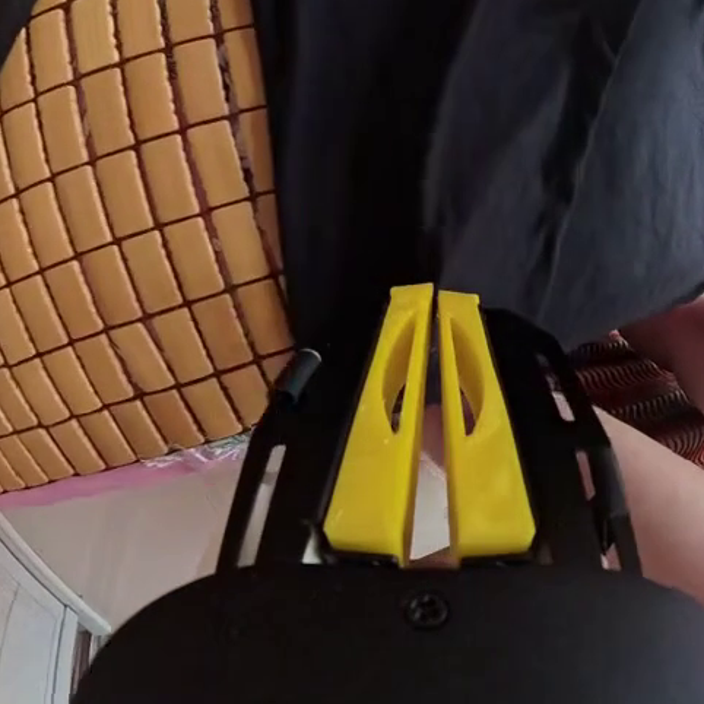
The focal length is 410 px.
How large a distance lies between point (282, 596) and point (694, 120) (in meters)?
0.394

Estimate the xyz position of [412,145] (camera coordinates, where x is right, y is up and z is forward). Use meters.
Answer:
(0.029, 0.108, 0.197)

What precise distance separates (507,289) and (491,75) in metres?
0.134

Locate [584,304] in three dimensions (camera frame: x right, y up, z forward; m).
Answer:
(0.175, 0.033, 0.277)

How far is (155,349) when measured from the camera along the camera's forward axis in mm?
222

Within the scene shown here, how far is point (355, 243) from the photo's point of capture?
8.39 inches

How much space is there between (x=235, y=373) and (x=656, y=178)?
1.074 feet

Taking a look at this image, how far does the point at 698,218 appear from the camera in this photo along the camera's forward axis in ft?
0.846

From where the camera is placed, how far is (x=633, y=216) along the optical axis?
247 mm

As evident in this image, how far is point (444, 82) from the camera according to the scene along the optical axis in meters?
0.183

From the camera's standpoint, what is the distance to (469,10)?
16.4 cm

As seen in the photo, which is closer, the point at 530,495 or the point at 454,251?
the point at 530,495

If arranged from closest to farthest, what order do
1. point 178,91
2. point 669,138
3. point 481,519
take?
point 481,519
point 178,91
point 669,138

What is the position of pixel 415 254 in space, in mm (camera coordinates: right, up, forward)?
(35, 54, 222)

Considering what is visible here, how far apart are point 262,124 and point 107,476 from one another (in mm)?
243

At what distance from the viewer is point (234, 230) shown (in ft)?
0.666

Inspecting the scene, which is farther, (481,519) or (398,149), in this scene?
(398,149)

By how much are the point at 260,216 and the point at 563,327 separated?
0.746 feet

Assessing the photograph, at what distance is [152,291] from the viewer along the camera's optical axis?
208 millimetres

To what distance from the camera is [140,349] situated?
0.220 metres

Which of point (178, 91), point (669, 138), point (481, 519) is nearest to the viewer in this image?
point (481, 519)

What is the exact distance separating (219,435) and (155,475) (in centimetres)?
7.2

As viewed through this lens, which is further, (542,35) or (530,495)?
(542,35)
